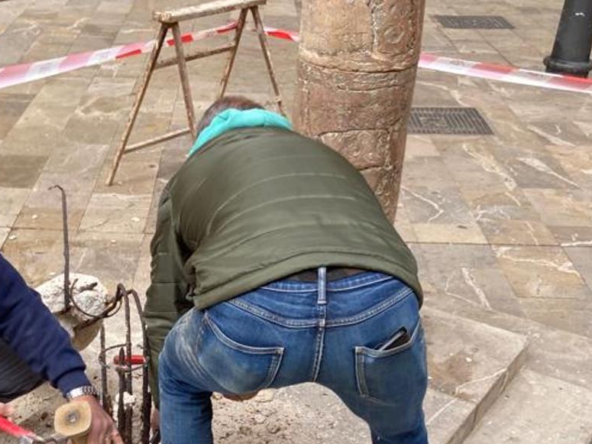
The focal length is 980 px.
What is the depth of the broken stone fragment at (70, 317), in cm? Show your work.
Edge pixels: (41, 283), (88, 346)
Physical span ≈ 28.5 cm
Apparent span = sqrt((88 - 41)^2 + (346 - 283)^2) = 79 px
Depth = focal length * physical span / apparent span = 980 * 28.5 / 79 = 353.5 cm
